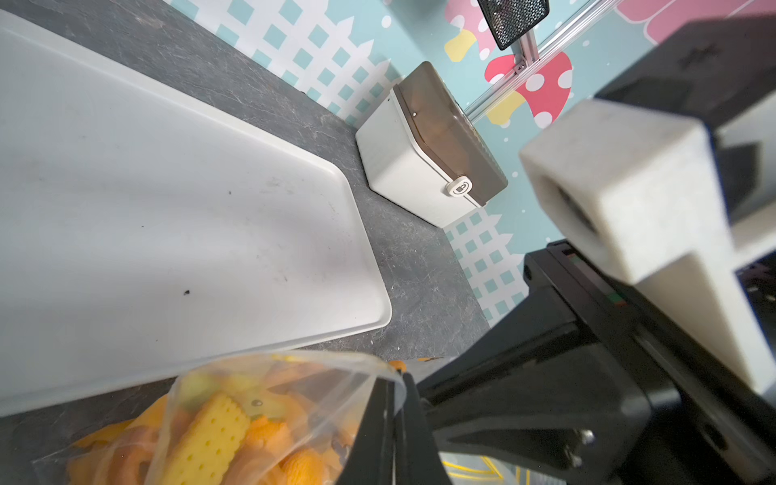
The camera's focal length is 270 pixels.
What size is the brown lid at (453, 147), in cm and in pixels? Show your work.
Actual size: about 32.8 cm
Endpoints: (406, 77), (488, 199)
Size in the image = sqrt((488 - 406)^2 + (199 - 77)^2) = 147 px
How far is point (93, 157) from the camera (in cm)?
20.7
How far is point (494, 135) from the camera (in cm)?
80.4
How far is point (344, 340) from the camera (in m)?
0.311
